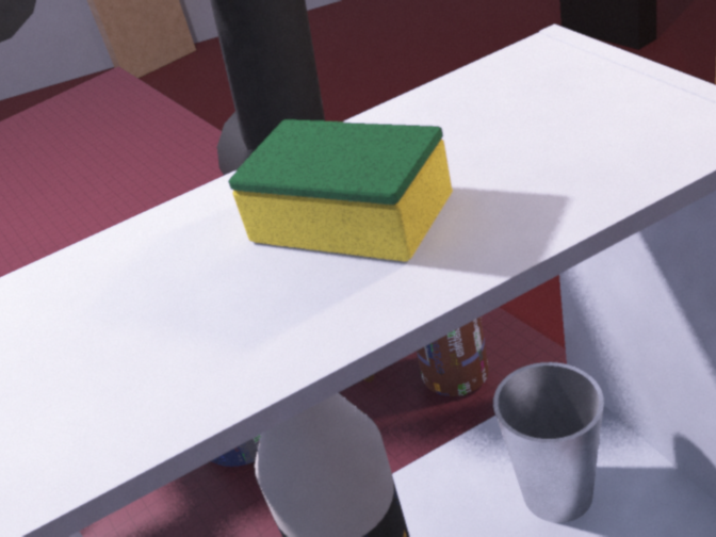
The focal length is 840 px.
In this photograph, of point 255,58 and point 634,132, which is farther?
point 255,58

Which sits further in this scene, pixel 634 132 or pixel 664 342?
pixel 664 342

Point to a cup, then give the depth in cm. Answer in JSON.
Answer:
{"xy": [552, 415], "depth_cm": 64.3}

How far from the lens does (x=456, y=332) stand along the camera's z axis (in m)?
0.717

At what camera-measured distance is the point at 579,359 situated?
71.7cm

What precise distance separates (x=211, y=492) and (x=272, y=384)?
0.427 m

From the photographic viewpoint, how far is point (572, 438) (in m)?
0.563

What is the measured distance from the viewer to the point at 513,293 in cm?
37.7

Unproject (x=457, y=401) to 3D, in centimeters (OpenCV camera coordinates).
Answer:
(8.9, 11.9, 76.6)

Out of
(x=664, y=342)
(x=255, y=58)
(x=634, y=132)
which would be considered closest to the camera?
(x=634, y=132)

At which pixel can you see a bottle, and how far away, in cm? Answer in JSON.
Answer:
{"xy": [329, 474], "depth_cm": 45.6}

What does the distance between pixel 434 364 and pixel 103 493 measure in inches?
17.84

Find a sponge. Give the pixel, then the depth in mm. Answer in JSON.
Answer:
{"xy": [344, 188], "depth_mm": 383}

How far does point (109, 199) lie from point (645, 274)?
32.84 inches

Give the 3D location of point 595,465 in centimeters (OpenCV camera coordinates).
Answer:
(16.8, 14.0, 60.9)

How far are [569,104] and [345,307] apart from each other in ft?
0.624

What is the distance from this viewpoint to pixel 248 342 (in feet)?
1.227

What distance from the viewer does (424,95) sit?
521 millimetres

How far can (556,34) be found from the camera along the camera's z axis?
21.52 inches

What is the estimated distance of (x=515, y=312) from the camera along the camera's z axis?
5.758ft
